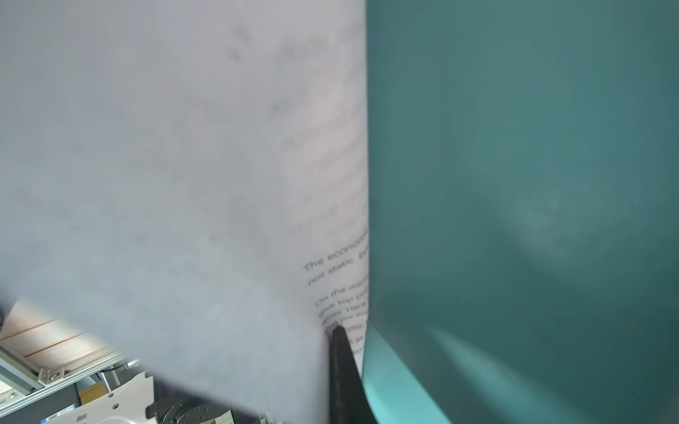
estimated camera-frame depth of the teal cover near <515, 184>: 43 millimetres
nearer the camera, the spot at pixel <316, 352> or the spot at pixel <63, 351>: the spot at pixel <316, 352>
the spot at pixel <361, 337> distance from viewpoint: 101 millimetres
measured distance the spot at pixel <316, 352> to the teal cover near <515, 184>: 73 millimetres
